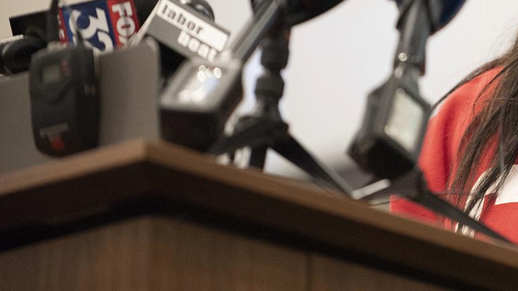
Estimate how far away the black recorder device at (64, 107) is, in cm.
317.3
